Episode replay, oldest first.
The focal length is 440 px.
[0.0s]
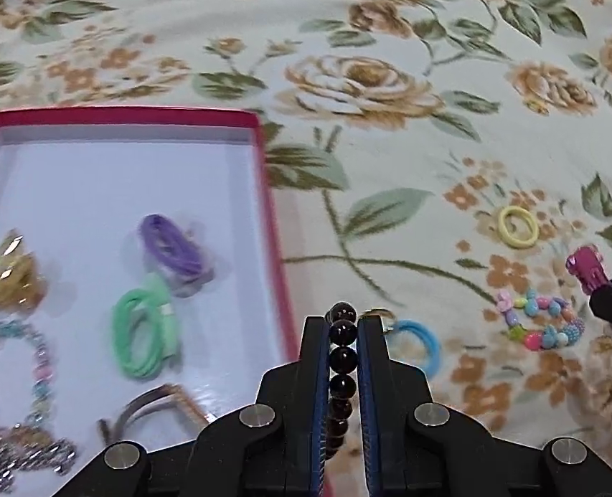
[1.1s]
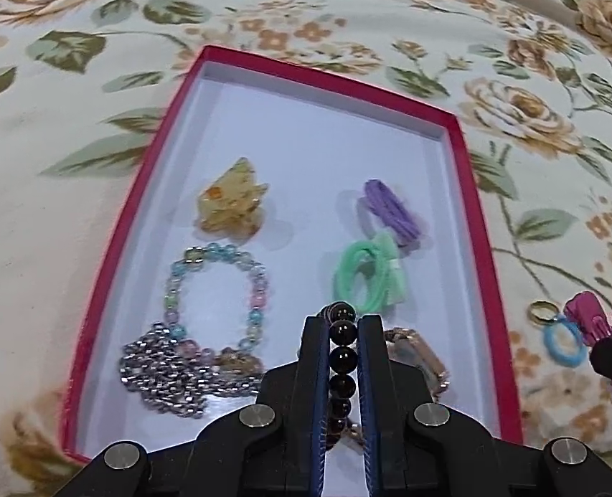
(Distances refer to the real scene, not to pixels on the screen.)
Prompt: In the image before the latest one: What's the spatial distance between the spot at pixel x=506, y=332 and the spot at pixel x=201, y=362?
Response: It comes to 186 mm.

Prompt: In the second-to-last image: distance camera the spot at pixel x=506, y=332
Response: Depth: 260 mm.

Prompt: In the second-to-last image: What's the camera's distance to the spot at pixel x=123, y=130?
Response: About 302 mm.

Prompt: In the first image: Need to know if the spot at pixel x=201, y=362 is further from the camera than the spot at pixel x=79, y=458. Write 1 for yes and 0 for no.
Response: 1

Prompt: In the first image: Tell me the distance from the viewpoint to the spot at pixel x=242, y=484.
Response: Looks like 67 mm.

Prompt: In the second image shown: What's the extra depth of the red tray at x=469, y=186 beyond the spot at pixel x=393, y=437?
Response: Estimated 219 mm.

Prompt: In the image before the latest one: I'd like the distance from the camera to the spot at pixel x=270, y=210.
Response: Maybe 265 mm.

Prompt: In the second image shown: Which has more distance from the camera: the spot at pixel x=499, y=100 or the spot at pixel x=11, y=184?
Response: The spot at pixel x=499, y=100 is further.

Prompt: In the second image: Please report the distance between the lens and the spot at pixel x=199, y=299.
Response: 225 mm.

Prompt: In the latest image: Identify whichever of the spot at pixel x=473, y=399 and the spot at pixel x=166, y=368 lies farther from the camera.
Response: The farther one is the spot at pixel x=473, y=399.

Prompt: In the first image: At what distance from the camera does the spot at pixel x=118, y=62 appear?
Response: It's roughly 366 mm from the lens.

